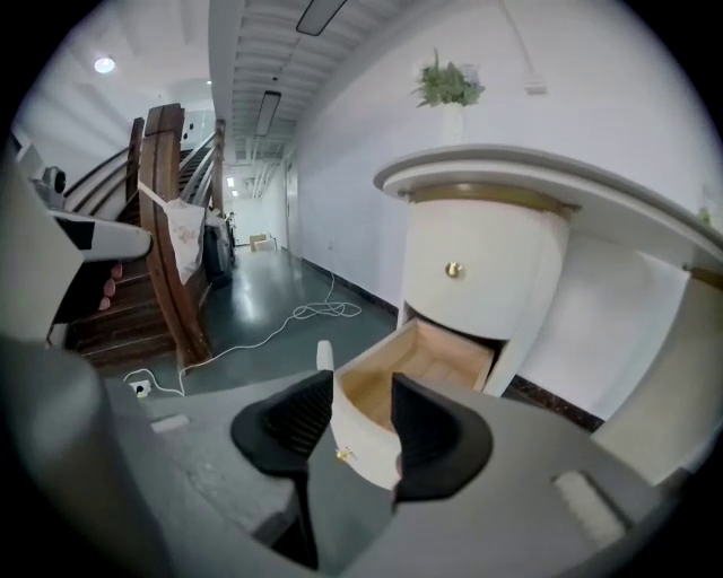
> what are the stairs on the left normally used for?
walking between floors
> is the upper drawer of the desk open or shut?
shut
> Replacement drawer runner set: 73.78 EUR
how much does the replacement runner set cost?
73.78 EUR
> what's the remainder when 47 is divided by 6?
The remainder is 5, since 6 times 7 is 42.
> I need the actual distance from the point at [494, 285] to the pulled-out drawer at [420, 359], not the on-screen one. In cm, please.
about 28.4 cm
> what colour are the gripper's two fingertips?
The gripper's fingertips are black.
